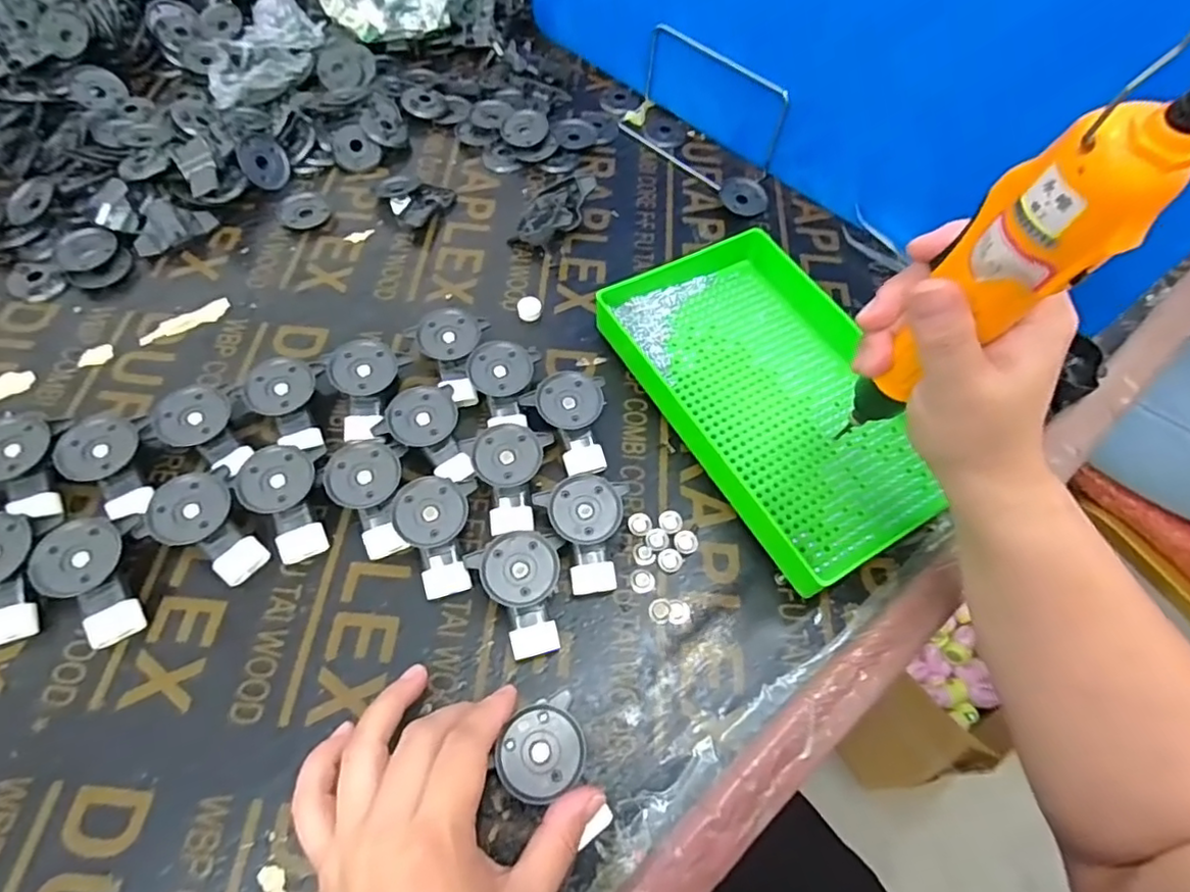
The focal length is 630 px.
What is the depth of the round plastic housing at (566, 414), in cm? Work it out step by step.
Opposite edges: (568, 370), (568, 476)
Physical size ≈ 7.0 cm
Apparent size = 476 - 370 = 106 px
Depth = focal length * physical size / apparent size = 630 * 7.0 / 106 = 41.6 cm
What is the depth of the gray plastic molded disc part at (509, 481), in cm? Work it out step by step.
Opposite edges: (510, 423), (495, 536)
Physical size ≈ 7.0 cm
Apparent size = sqrt((510 - 495)^2 + (536 - 423)^2) = 114 px
Depth = focal length * physical size / apparent size = 630 * 7.0 / 114 = 38.7 cm
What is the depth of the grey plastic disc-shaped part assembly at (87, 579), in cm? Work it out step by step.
Opposite edges: (65, 522), (103, 649)
Physical size ≈ 7.2 cm
Apparent size = sqrt((103 - 65)^2 + (649 - 522)^2) = 133 px
Depth = focal length * physical size / apparent size = 630 * 7.2 / 133 = 34.1 cm
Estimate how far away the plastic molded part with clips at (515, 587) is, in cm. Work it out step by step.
Opposite edges: (516, 531), (516, 660)
Physical size ≈ 7.3 cm
Apparent size = 660 - 531 = 129 px
Depth = focal length * physical size / apparent size = 630 * 7.3 / 129 = 35.7 cm
